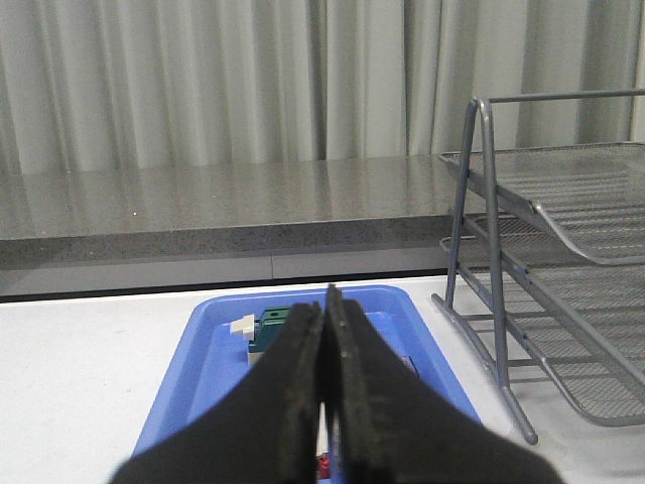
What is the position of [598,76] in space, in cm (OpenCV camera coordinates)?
(71.9, -37.6, 130.5)

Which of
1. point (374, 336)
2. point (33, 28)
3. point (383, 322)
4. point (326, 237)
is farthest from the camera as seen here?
point (33, 28)

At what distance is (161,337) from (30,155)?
0.916 m

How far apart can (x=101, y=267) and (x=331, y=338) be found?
2.293 ft

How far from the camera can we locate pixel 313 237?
0.727 metres

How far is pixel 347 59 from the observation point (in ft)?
4.155

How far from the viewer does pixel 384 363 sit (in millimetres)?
84

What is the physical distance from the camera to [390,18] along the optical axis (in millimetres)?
1219

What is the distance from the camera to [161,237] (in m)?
0.712

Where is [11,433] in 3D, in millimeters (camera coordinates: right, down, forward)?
(-277, 189, 440)

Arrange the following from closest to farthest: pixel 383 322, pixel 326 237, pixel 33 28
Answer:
pixel 383 322 < pixel 326 237 < pixel 33 28

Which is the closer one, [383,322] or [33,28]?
[383,322]

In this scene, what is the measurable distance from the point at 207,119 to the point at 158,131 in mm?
133

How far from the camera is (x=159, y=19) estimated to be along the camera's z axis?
122.7 cm

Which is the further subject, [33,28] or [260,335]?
[33,28]

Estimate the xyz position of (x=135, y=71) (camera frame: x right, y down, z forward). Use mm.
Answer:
(-467, -369, 1237)

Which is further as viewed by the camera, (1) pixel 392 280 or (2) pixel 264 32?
(2) pixel 264 32

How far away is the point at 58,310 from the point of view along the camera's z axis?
0.686 meters

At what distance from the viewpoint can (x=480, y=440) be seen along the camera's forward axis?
63 millimetres

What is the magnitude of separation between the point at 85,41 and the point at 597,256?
4.087ft

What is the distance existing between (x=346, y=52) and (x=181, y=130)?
47.2 centimetres

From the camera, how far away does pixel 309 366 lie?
8.8 centimetres

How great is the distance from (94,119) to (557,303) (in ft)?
4.022
